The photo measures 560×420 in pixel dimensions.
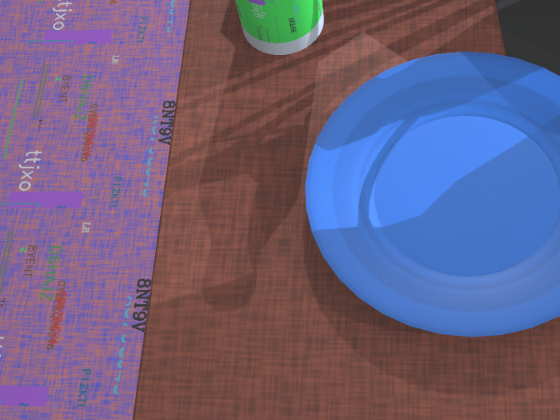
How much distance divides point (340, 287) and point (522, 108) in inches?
7.29

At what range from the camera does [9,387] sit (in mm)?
1353

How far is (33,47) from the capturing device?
5.321 feet

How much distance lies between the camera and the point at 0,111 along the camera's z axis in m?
1.57

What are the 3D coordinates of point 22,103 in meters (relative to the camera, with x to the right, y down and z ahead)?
(-0.397, -0.164, 1.572)

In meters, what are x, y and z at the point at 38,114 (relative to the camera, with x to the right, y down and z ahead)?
(-0.368, -0.146, 1.558)

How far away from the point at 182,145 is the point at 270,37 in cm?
10.5

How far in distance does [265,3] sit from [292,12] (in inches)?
0.91

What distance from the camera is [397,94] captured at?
0.74 metres

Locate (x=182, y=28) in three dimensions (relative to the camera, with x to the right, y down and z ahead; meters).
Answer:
(-0.154, -0.285, 1.604)

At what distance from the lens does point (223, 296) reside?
0.69 meters

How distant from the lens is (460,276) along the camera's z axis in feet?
2.21

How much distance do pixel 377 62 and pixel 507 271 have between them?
0.20 meters

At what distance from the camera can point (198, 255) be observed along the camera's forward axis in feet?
2.33

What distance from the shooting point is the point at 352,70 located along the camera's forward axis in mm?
768

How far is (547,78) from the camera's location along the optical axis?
2.373 feet

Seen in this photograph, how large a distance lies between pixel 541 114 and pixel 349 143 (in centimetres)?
13.7
